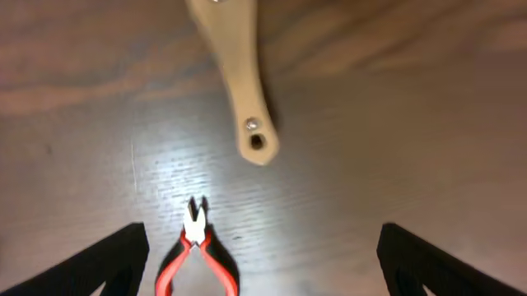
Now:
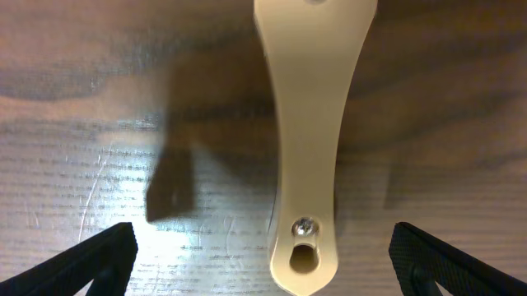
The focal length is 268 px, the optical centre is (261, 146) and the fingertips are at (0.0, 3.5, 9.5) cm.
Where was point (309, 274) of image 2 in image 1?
[262, 149]
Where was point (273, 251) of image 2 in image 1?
[239, 141]
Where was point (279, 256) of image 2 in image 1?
[243, 142]
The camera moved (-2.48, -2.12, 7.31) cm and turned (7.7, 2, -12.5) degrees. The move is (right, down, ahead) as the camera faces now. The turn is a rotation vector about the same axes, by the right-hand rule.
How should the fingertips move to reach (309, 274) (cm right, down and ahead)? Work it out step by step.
In image 1: (262, 149)
Lens distortion: small
Corrected for the turn = (262, 149) rotated by (-7.7, -2, 12.5) degrees = (248, 184)
Parallax in y = 184 - 274 = -90 px
Pixels from centre = 184 - 146 = 38 px
Depth = (focal length * move down - pixels from centre * move ahead) / parallax = (268 * (-2.12) - 38 * 7.31) / (-90) = (-568.16 - 277.78) / (-90) = -845.94 / (-90) = 9.4 cm
Right of the camera = (x - centre x) * depth / focal length = (309 - 261) * 9.4 / 268 = 1.7 cm
Down from the camera = (y - centre y) * depth / focal length = (274 - 146) * 9.4 / 268 = 4.5 cm
From the fingertips = (right, down, depth) - fingertips = (1.7, 4.5, 9.4) - (0.0, 3.5, 9.5) = (1.7, 1.0, -0.1) cm
Between the fingers? yes
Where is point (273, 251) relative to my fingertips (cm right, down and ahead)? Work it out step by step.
In image 1: (239, 141)
Lens distortion: small
Corrected for the turn = (239, 141) rotated by (-7.7, -2, 12.5) degrees = (227, 171)
Parallax in y = 171 - 251 = -80 px
Pixels from centre = 171 - 146 = 25 px
Depth = (focal length * move down - pixels from centre * move ahead) / parallax = (268 * (-2.12) - 25 * 7.31) / (-80) = (-568.16 - 182.75) / (-80) = -750.91 / (-80) = 9.4 cm
Right of the camera = (x - centre x) * depth / focal length = (273 - 261) * 9.4 / 268 = 0.4 cm
Down from the camera = (y - centre y) * depth / focal length = (251 - 146) * 9.4 / 268 = 3.7 cm
From the fingertips = (right, down, depth) - fingertips = (0.4, 3.7, 9.4) - (0.0, 3.5, 9.5) = (0.4, 0.2, -0.1) cm
Between the fingers? yes
